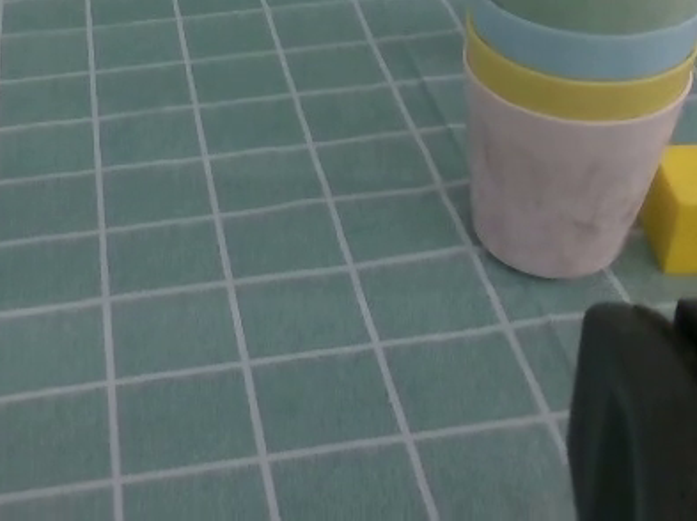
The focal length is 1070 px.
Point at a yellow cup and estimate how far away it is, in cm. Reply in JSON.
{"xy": [536, 91], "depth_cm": 35.9}
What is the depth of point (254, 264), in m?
0.435
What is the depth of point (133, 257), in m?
0.441
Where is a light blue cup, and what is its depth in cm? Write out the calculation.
Location: (548, 50)
Endpoints: (478, 32), (696, 39)
Span in the image = √((696 - 478)² + (39 - 32)²) = 218 px
Real span ≈ 6.9 cm
Depth = focal length · real span / span in the image = 1070 · 6.9 / 218 = 33.9 cm
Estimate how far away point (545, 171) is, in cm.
37.8
